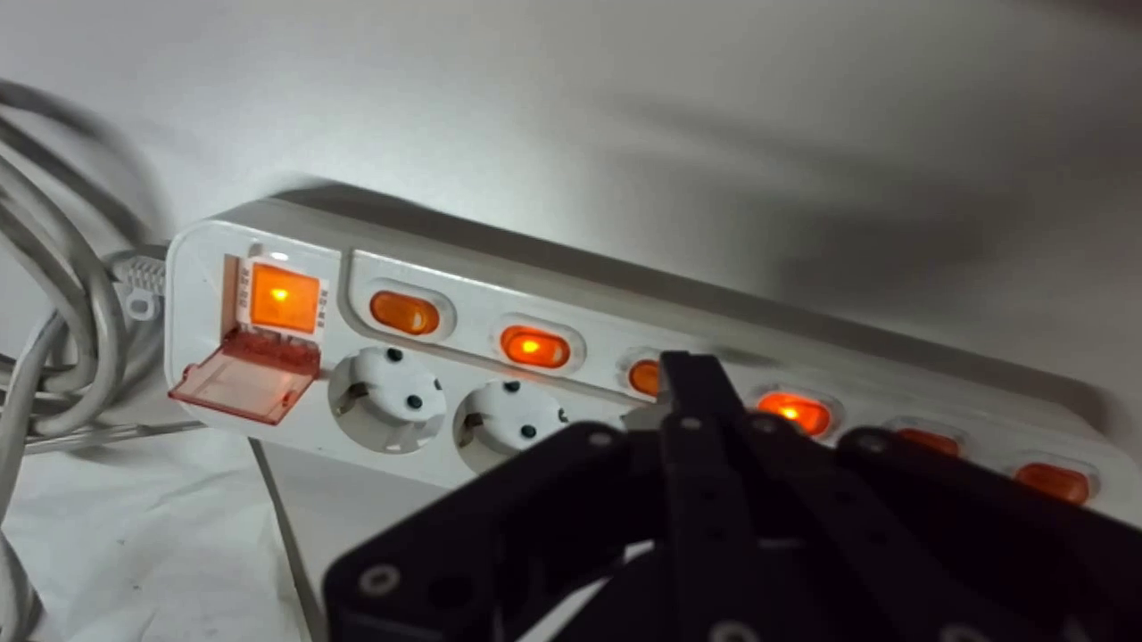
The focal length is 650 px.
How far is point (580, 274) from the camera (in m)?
0.23
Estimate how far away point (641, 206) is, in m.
0.22
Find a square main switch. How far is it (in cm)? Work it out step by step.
Position in the image: (284, 297)
Edges: (250, 292), (317, 307)
Span in pixels = √((317 − 250)² + (307 − 292)²) = 69 px
Actual span ≈ 2.2 cm
Distance = focal length × actual span / span in pixels = 650 × 2.2 / 69 = 20.7 cm
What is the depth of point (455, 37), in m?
0.21
